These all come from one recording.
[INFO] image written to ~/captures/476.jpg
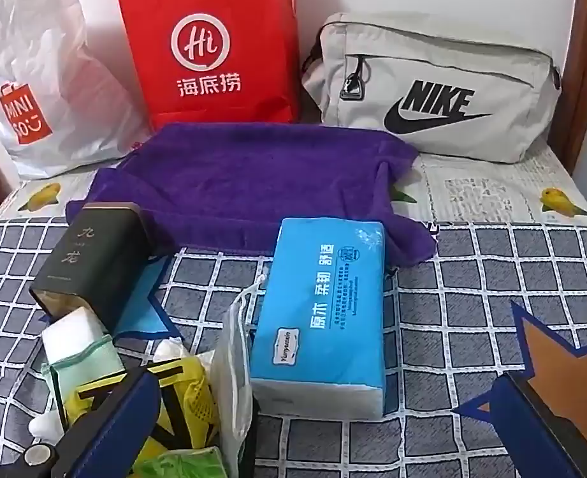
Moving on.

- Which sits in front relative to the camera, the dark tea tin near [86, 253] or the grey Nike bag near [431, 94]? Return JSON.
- {"result": "dark tea tin"}
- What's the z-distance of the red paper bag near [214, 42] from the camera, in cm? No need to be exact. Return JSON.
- {"result_cm": 48}
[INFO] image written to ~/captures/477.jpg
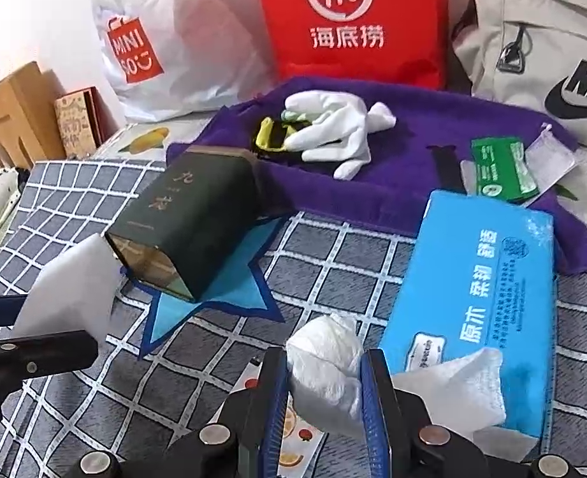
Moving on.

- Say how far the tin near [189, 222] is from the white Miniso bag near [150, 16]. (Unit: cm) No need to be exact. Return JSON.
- {"result_cm": 32}
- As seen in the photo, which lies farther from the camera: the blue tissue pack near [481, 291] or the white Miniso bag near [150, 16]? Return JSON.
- {"result": "white Miniso bag"}
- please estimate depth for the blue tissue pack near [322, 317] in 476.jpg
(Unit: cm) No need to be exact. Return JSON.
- {"result_cm": 26}
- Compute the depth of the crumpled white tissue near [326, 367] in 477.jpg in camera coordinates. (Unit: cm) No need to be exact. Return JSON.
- {"result_cm": 12}
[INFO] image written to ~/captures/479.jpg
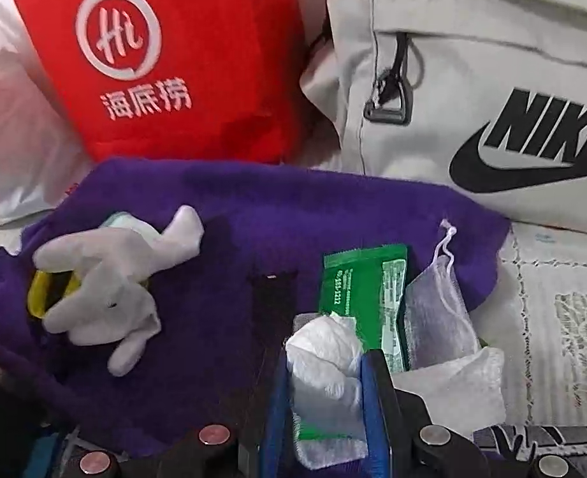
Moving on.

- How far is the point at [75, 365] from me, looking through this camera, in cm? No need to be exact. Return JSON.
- {"result_cm": 23}
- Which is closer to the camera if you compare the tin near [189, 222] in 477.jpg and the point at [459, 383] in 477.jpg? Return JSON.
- {"result": "point at [459, 383] in 477.jpg"}
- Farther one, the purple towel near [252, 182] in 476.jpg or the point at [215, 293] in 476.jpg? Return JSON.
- {"result": "purple towel near [252, 182] in 476.jpg"}
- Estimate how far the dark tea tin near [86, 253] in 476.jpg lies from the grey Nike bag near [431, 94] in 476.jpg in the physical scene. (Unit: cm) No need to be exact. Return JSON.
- {"result_cm": 44}
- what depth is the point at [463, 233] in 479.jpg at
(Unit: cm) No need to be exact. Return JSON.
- {"result_cm": 22}
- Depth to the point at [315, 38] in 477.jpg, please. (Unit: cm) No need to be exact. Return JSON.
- {"result_cm": 46}
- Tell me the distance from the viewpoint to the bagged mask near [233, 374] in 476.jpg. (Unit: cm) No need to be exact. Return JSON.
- {"result_cm": 19}
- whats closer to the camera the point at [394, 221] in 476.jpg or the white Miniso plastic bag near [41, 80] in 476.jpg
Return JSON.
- {"result": "point at [394, 221] in 476.jpg"}
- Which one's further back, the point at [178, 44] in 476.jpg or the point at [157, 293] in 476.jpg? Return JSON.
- {"result": "point at [178, 44] in 476.jpg"}
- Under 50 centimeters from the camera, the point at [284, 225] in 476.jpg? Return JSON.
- {"result": true}
